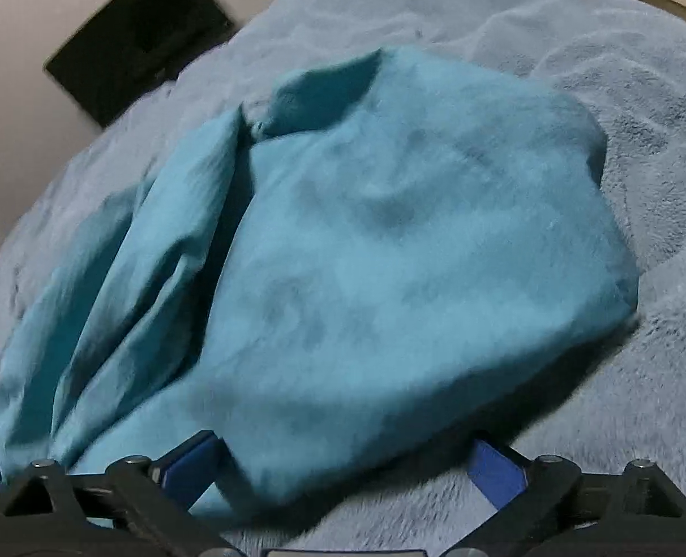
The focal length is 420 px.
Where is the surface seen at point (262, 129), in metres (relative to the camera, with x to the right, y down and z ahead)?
(-0.060, -0.115, 0.305)

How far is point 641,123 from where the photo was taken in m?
0.204

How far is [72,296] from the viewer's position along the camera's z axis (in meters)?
0.283

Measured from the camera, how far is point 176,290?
0.216m

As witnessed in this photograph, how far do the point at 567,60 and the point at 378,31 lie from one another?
25.6 cm

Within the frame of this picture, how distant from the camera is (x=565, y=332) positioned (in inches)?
4.79

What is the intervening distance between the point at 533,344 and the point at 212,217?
0.628 feet

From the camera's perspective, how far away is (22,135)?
1.715 meters

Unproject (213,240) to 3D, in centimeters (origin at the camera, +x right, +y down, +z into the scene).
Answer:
(-8.1, -2.5, 25.6)

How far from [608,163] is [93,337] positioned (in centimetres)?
30.4

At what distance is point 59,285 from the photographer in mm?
284

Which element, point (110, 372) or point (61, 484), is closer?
point (61, 484)

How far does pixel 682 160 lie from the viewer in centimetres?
18.1

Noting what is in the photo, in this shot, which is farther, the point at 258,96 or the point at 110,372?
the point at 258,96

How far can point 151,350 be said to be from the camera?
20.8 centimetres

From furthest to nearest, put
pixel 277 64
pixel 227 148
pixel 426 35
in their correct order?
pixel 277 64 > pixel 426 35 > pixel 227 148

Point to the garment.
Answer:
(370, 257)

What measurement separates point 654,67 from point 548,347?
0.854ft
